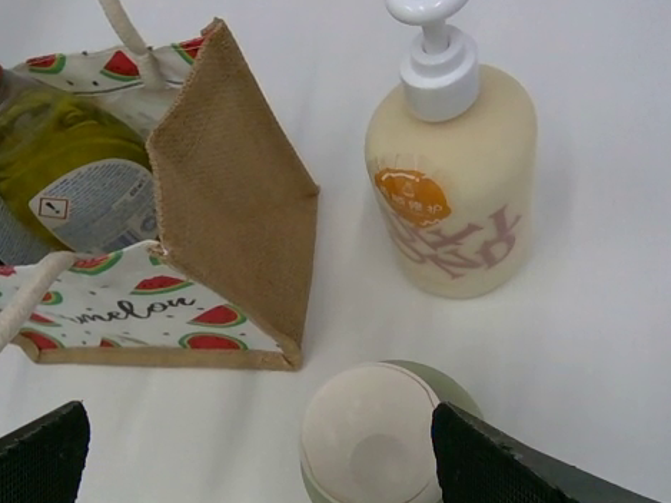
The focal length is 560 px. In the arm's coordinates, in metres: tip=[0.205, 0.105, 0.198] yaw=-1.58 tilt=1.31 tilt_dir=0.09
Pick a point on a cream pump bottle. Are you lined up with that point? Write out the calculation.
Cream pump bottle: at (451, 135)
Spot straight below the gripper: (300, 440)
Error right in the image ≈ 0.062 m
Error up in the image ≈ 0.126 m
Image right, in the arm's axes = (cos(yaw), sin(yaw)) = (cos(-1.58), sin(-1.58)) = (-0.009, -1.000)
Image up, in the arm's axes = (-sin(yaw), cos(yaw)) = (1.000, -0.009)
Move = error right · image right + error up · image up = 0.062 · (-0.009, -1.000) + 0.126 · (1.000, -0.009) = (0.125, -0.063) m
Goal = tip + move = (0.205, 0.105) + (0.125, -0.063) = (0.330, 0.042) m
Length of the move = √(0.125² + (-0.063)²) = 0.140 m
Lined up (within 0.02 m)? 0.140 ≥ 0.02, so no
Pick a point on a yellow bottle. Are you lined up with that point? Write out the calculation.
Yellow bottle: at (69, 169)
Spot straight below the gripper: (300, 440)
Error right in the image ≈ -0.140 m
Error up in the image ≈ 0.169 m
Image right, in the arm's axes = (cos(yaw), sin(yaw)) = (cos(-1.58), sin(-1.58)) = (-0.009, -1.000)
Image up, in the arm's axes = (-sin(yaw), cos(yaw)) = (1.000, -0.009)
Move = error right · image right + error up · image up = -0.140 · (-0.009, -1.000) + 0.169 · (1.000, -0.009) = (0.170, 0.138) m
Goal = tip + move = (0.205, 0.105) + (0.170, 0.138) = (0.375, 0.243) m
Length of the move = √(0.170² + 0.138²) = 0.219 m
Lined up (within 0.02 m)? 0.219 ≥ 0.02, so no
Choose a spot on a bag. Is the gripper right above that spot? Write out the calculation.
Bag: at (258, 264)
Spot straight below the gripper: (300, 440)
Error right in the image ≈ -0.052 m
Error up in the image ≈ 0.128 m
Image right, in the arm's axes = (cos(yaw), sin(yaw)) = (cos(-1.58), sin(-1.58)) = (-0.009, -1.000)
Image up, in the arm's axes = (-sin(yaw), cos(yaw)) = (1.000, -0.009)
Move = error right · image right + error up · image up = -0.052 · (-0.009, -1.000) + 0.128 · (1.000, -0.009) = (0.128, 0.051) m
Goal = tip + move = (0.205, 0.105) + (0.128, 0.051) = (0.333, 0.156) m
Length of the move = √(0.128² + 0.051²) = 0.138 m
Lined up (within 0.02 m)? 0.138 ≥ 0.02, so no
